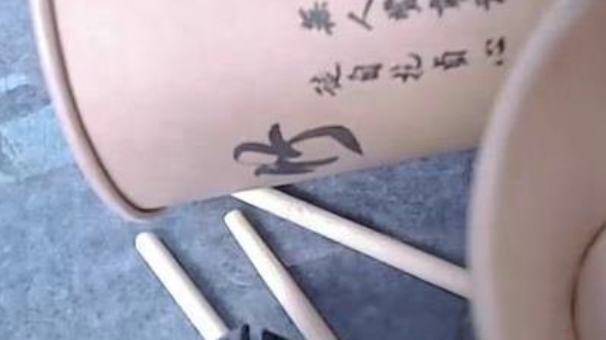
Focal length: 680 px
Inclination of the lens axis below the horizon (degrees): 68
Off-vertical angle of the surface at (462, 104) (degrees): 20
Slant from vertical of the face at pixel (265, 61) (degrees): 45
